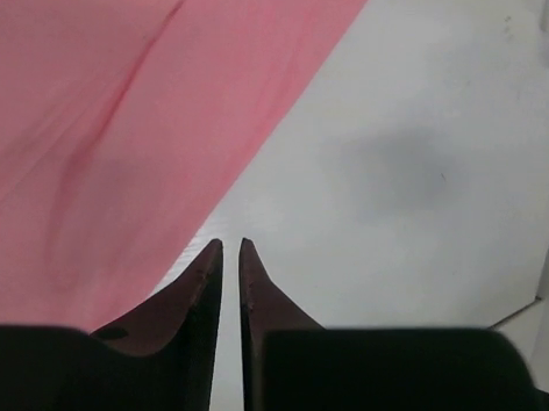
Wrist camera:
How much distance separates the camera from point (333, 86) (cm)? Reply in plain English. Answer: In camera coordinates, point (333, 86) has a depth of 34.4 centimetres.
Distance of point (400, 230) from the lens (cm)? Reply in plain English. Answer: Seen from the camera, point (400, 230) lies at a depth of 46.0 centimetres.
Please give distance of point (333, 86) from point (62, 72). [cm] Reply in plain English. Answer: As the crow flies, point (333, 86) to point (62, 72) is 19.6 centimetres.
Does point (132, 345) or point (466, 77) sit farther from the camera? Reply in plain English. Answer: Comparing point (466, 77) and point (132, 345), the more distant object is point (466, 77).
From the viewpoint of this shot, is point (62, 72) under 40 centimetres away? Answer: Yes
